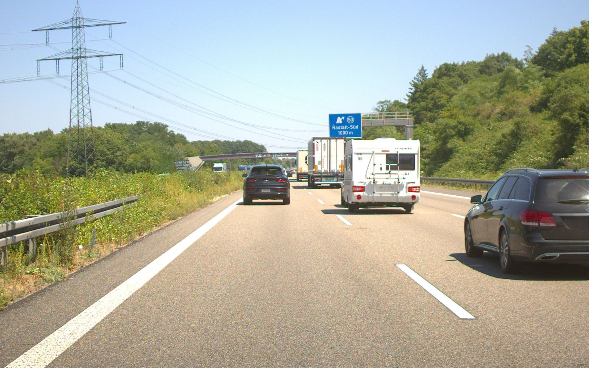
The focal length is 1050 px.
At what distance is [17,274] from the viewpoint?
553 inches

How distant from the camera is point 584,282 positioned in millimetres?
13758

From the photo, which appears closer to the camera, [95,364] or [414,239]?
[95,364]

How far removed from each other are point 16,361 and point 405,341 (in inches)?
131

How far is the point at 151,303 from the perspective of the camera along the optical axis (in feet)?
39.0

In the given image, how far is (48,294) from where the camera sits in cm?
1276

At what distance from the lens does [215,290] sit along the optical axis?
1314cm

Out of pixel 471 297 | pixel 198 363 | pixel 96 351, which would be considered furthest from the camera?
pixel 471 297

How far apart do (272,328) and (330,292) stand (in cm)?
291

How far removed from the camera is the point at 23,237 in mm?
14391

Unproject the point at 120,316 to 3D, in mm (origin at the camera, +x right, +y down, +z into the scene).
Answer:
(-1767, 1396, 10810)

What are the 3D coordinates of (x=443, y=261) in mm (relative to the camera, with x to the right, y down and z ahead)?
(2448, 1307, 17019)

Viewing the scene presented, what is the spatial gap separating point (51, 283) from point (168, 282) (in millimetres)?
1535

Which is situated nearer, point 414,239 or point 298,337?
point 298,337

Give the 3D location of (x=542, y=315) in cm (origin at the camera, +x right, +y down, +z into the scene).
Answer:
(258, 139, 1083)

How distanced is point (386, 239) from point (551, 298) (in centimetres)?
1018

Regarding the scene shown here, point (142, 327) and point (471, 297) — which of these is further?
point (471, 297)

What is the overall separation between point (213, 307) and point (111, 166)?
668 inches

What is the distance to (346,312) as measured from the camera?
11.1m

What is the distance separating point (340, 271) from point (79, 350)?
720cm

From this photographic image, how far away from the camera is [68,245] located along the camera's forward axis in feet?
51.5

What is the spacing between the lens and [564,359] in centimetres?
845

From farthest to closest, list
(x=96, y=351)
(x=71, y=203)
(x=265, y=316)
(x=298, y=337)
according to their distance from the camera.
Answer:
(x=71, y=203)
(x=265, y=316)
(x=298, y=337)
(x=96, y=351)
